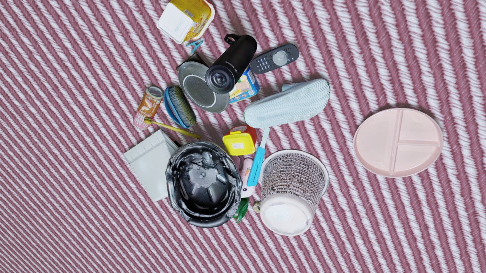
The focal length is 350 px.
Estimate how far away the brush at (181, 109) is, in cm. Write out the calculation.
Edge pixels: (167, 87), (189, 127)
True size parallel to the image plane ≈ 14.2 cm
Size in pixels = √((189 − 167)² + (127 − 87)²) = 46 px
Depth = focal length × true size ÷ size in pixels = 350 × 14.2 ÷ 46 = 108.0 cm
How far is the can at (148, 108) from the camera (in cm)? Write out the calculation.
Edge pixels: (157, 86), (138, 128)
True size parallel to the image plane ≈ 14.5 cm
Size in pixels = √((157 − 138)² + (128 − 86)²) = 46 px
Depth = focal length × true size ÷ size in pixels = 350 × 14.5 ÷ 46 = 110.3 cm
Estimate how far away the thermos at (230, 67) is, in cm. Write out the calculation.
Edge pixels: (245, 34), (215, 92)
True size parallel to the image plane ≈ 15.9 cm
Size in pixels = √((245 − 215)² + (92 − 34)²) = 65 px
Depth = focal length × true size ÷ size in pixels = 350 × 15.9 ÷ 65 = 85.6 cm
